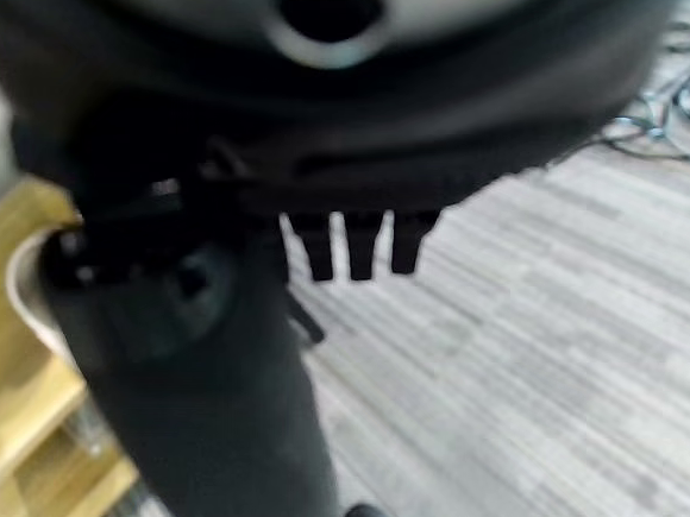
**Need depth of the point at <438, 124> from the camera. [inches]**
2 in

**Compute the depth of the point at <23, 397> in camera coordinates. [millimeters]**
372 mm

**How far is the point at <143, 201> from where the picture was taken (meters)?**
0.06 m

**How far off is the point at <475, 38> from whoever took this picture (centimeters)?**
4 cm

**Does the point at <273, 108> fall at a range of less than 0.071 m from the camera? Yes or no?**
yes

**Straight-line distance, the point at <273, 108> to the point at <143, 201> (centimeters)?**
3 cm

